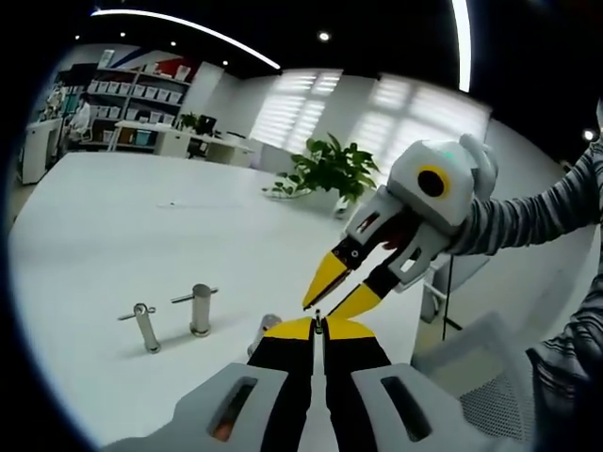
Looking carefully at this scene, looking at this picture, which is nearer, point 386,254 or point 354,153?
point 386,254

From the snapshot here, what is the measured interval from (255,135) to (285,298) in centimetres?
433.0

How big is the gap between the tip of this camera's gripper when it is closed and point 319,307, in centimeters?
21.4

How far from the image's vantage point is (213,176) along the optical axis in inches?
29.93

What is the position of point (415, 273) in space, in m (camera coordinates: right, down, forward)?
(0.081, 0.034, 0.144)

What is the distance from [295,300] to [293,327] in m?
0.221

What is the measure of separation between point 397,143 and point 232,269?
108.50 inches

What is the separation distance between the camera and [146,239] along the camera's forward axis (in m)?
0.257

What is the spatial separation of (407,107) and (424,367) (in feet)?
10.139

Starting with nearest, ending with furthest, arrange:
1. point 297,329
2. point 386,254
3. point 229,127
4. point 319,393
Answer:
point 297,329 < point 319,393 < point 386,254 < point 229,127

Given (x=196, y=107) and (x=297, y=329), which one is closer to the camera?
(x=297, y=329)

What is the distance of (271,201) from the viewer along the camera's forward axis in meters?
0.755

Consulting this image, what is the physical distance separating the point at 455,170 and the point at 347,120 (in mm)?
3181

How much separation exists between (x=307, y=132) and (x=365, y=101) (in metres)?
1.123

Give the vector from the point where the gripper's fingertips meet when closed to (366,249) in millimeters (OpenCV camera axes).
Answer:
(41, -43, 48)

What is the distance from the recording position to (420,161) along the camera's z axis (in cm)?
12.3

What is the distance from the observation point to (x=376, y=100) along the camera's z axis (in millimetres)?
2495

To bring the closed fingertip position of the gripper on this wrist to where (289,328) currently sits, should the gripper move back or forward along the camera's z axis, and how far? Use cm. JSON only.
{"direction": "back", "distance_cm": 2.1}

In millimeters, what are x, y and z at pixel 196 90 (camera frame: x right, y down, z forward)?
(-2906, -3459, 3379)

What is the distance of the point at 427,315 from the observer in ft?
3.326

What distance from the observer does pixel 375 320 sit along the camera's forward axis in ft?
1.106

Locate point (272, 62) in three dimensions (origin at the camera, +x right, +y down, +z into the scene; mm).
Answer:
(-890, -3615, 3091)

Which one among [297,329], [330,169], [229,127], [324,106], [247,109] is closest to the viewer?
[297,329]

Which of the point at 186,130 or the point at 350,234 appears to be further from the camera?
the point at 186,130

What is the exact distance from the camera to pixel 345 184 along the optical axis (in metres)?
0.879

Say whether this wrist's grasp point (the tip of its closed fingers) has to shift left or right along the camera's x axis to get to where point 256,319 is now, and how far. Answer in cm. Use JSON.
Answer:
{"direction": "left", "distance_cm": 8.0}

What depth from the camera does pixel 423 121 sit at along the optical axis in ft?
7.122
